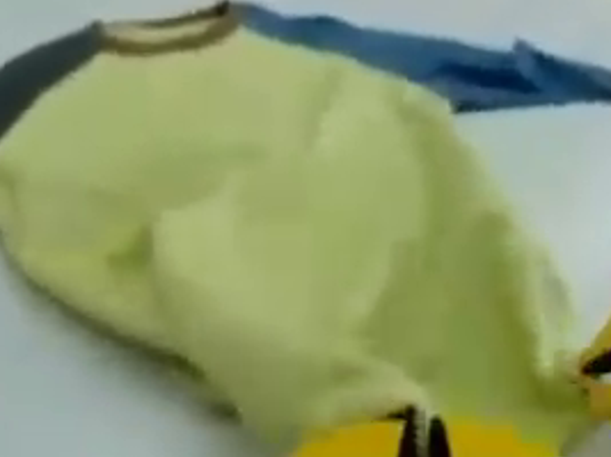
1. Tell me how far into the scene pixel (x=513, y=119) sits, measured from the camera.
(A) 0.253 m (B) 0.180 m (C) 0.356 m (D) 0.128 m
(C) 0.356 m
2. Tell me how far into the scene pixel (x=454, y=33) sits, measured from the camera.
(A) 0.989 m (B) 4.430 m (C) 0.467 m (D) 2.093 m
(C) 0.467 m
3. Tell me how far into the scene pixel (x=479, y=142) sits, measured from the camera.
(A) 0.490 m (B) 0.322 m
(B) 0.322 m
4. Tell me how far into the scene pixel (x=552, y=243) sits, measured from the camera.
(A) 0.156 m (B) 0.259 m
(B) 0.259 m
